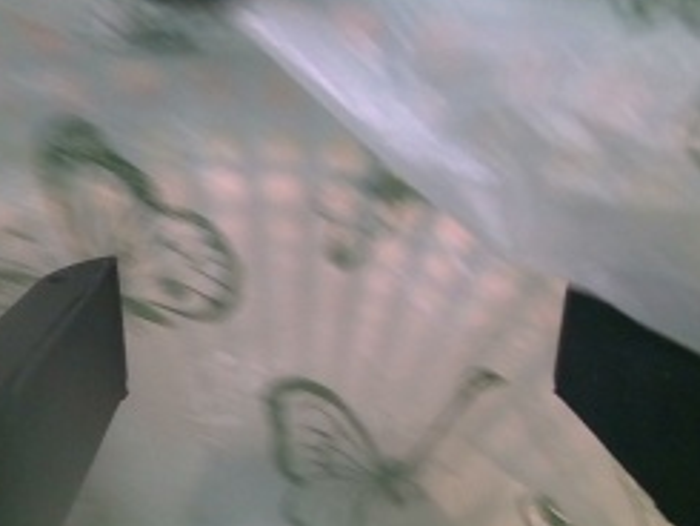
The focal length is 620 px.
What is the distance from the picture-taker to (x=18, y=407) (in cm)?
6.8

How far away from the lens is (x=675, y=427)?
0.084 m

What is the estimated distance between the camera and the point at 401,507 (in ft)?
0.588

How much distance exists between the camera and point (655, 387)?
0.087 m

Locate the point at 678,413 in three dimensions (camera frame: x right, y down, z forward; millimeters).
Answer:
(41, 19, 83)

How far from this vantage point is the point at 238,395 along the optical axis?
6.42 inches

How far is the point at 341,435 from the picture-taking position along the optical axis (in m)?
0.171

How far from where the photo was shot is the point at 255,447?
0.169 m

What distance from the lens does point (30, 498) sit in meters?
0.071

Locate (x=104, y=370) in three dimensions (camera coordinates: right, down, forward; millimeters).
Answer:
(-41, 18, 101)

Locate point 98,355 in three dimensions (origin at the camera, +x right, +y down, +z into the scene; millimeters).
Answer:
(-40, 15, 97)

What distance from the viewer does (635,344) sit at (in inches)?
3.56
